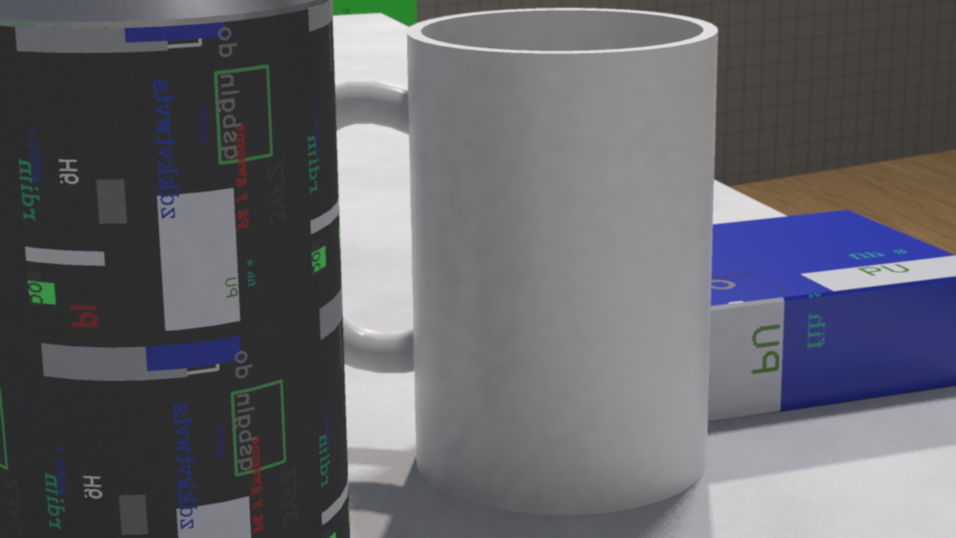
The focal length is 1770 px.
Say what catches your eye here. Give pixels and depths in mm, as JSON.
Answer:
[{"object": "box", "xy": [825, 314], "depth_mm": 435}]

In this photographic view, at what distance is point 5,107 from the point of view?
278 mm

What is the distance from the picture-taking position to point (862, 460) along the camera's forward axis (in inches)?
16.06

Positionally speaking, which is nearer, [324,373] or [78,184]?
[78,184]

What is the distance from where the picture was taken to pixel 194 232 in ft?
0.924

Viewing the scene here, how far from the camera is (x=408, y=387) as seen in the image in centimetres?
45.9

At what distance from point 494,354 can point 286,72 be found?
10.7 centimetres

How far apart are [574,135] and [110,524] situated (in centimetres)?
12.4

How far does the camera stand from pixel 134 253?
0.919ft

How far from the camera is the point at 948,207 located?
4245mm

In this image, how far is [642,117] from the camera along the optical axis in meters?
0.360

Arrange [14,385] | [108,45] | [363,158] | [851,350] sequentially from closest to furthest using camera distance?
[108,45] < [14,385] < [851,350] < [363,158]

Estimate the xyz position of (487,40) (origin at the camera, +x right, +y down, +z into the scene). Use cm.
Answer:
(0.2, -5.3, 41.2)

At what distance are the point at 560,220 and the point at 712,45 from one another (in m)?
0.051

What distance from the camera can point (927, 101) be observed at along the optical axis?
15.641 ft

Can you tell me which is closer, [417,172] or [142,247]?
[142,247]

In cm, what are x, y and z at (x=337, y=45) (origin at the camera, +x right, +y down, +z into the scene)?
(-8.1, -12.9, 102.0)

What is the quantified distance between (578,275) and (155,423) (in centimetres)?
10.9
